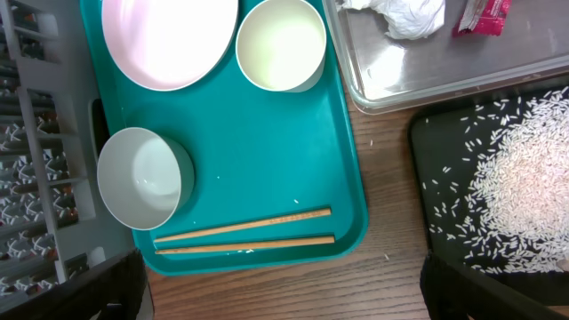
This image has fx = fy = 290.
Q: If the robot moves its gripper to the left, does the gripper head away from the pink plate located at (169,36)?
A: no
Q: Taking the pink plate located at (169,36) as the reference, is the red wrapper closer or farther from the camera's point of view?
A: closer
Q: Which side of the image would the red wrapper move toward on its way to the pink plate located at (169,36), the left or the right?
A: left
Q: Taking the red wrapper as the reference point, is the white cup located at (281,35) to the right or to the left in the picture?
A: left
Q: Should the gripper go down or up in the frame to widen its gap from the pink plate located at (169,36)?
A: down
Q: Camera-relative depth: does the pink plate located at (169,36) move closer or farther to get to the white cup?
A: closer
